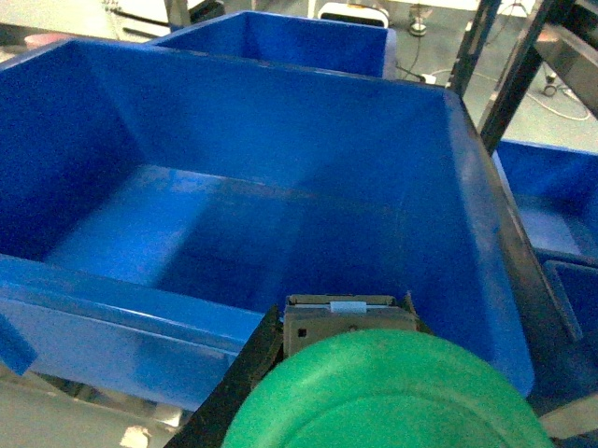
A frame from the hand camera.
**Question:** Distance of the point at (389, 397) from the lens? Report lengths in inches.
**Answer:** 2.6

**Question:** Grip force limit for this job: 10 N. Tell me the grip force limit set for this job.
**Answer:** 10 N

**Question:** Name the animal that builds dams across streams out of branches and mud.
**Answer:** The beaver

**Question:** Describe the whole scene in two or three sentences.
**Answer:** A large, open blue bin fills most of the view, and it looks empty. A rounded green object and a dark part with a grey block, probably belonging to the gripper, stick up at the bottom edge. More blue containers, a dark upright post and some cables on a pale floor can be seen around and behind the bin.

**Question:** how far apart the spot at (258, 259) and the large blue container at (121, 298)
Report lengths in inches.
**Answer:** 10.4

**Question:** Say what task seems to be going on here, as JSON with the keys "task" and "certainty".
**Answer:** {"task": "possibly picking items from or placing items into a blue bin", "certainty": "low"}

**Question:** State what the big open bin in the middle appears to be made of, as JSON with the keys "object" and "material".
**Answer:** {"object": "big open bin", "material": "plastic"}

